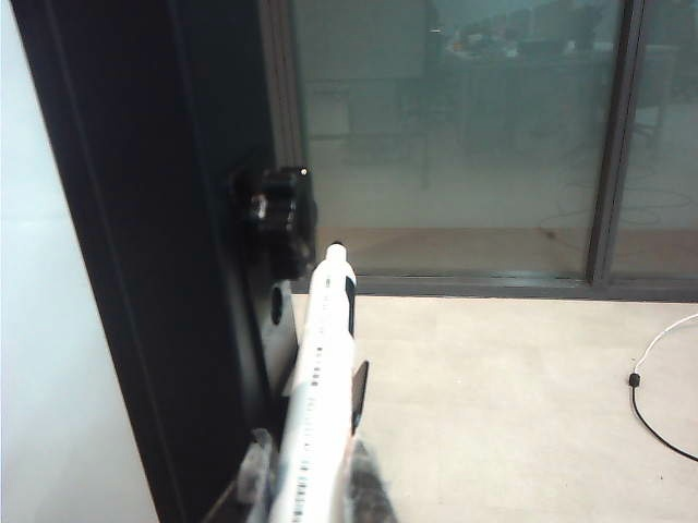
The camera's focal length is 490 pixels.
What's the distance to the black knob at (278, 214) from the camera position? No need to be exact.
0.09 m
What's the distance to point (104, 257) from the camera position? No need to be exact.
0.09 m
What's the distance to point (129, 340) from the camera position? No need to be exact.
0.10 m
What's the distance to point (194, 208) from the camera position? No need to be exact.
0.08 m
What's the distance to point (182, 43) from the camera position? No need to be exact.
0.07 m
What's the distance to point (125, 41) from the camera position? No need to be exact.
0.07 m
